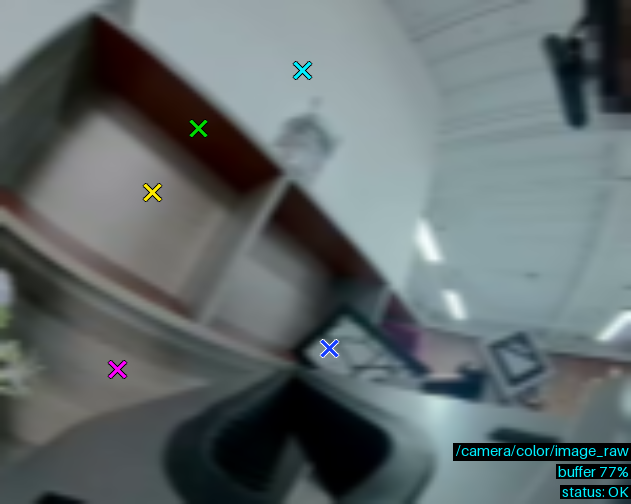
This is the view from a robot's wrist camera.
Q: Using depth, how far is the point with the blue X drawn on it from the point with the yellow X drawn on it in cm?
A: about 33.9 centimetres
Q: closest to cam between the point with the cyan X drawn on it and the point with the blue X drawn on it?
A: the point with the blue X drawn on it
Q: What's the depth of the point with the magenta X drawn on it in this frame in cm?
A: about 22.3 centimetres
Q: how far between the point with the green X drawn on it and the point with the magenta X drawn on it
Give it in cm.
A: about 36.1 centimetres
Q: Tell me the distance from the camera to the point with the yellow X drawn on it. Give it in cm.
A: about 26.7 centimetres
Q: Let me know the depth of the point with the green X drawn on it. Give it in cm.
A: about 24.3 centimetres
